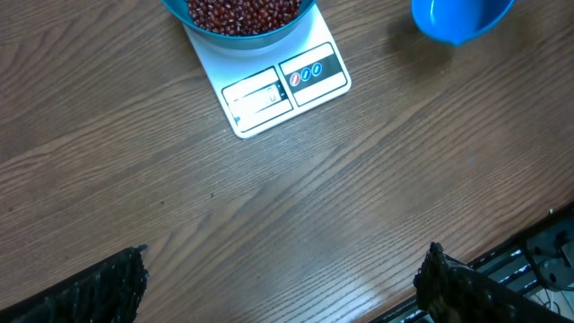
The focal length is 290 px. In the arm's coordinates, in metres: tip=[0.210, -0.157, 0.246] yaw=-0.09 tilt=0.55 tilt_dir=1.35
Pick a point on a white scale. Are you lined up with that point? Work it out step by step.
White scale: pixel (273, 81)
Going straight down, the gripper lands at: (270, 208)
Gap right in the picture ≈ 0.002 m
Gap up in the picture ≈ 0.148 m
Picture right, in the arm's axes = (cos(yaw), sin(yaw)) = (cos(-0.09), sin(-0.09)) = (0.996, -0.090)
Picture up, in the arm's axes = (-sin(yaw), cos(yaw)) = (0.090, 0.996)
Move = gap right * picture right + gap up * picture up = 0.002 * (0.996, -0.090) + 0.148 * (0.090, 0.996) = (0.015, 0.147) m
Target = tip + move = (0.210, -0.157) + (0.015, 0.147) = (0.225, -0.010) m
Length of the move = sqrt(0.015^2 + 0.147^2) = 0.148 m
Lined up (within 0.02 m)? 0.148 >= 0.02, so no
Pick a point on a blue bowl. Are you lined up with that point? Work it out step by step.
Blue bowl: pixel (453, 21)
Going straight down, the gripper lands at: (270, 208)
Gap right in the picture ≈ 0.203 m
Gap up in the picture ≈ 0.214 m
Picture right, in the arm's axes = (cos(yaw), sin(yaw)) = (cos(-0.09), sin(-0.09)) = (0.996, -0.090)
Picture up, in the arm's axes = (-sin(yaw), cos(yaw)) = (0.090, 0.996)
Move = gap right * picture right + gap up * picture up = 0.203 * (0.996, -0.090) + 0.214 * (0.090, 0.996) = (0.221, 0.195) m
Target = tip + move = (0.210, -0.157) + (0.221, 0.195) = (0.431, 0.038) m
Length of the move = sqrt(0.221^2 + 0.195^2) = 0.295 m
Lined up (within 0.02 m)? 0.295 >= 0.02, so no
